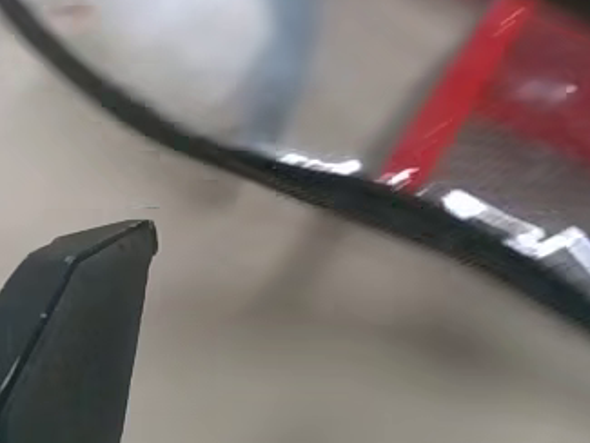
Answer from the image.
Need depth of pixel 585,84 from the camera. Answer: It's about 20.7 centimeters away.
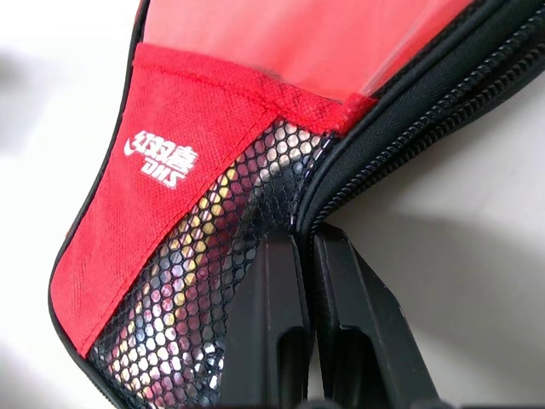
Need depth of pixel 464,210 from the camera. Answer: It's about 9.3 centimeters away.
